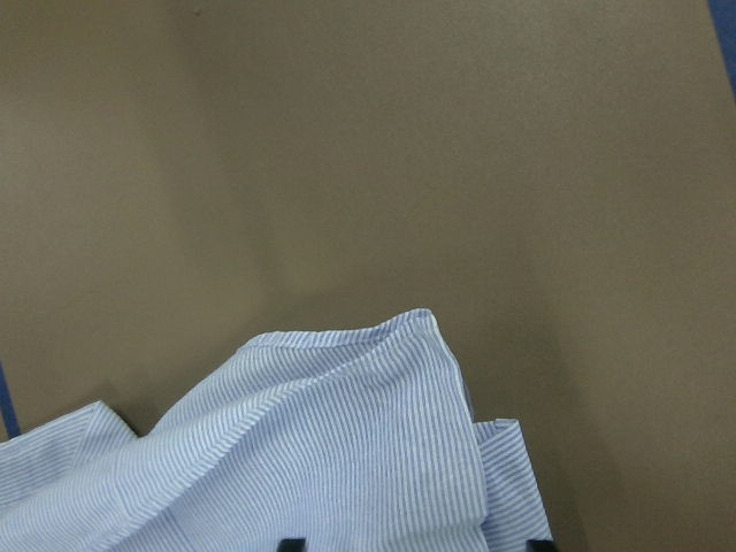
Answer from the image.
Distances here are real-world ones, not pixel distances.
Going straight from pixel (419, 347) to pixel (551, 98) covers 4.7 inches.
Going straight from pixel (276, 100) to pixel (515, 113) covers 4.4 inches.
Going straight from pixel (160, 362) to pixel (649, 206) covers 9.7 inches.
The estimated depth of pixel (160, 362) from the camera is 11.1 inches.
